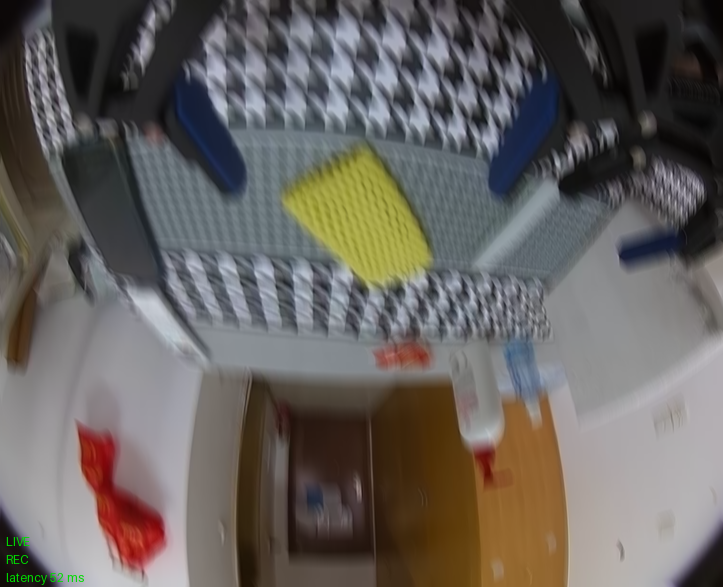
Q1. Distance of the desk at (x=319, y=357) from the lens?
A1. 40.4 cm

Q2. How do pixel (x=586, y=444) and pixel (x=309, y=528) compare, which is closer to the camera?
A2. pixel (x=586, y=444)

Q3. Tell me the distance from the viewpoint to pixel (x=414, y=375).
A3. 47.5 cm

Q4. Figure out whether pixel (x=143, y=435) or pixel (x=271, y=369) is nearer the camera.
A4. pixel (x=271, y=369)

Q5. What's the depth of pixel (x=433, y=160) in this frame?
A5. 17.1 cm

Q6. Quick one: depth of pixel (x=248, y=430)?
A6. 227.0 cm

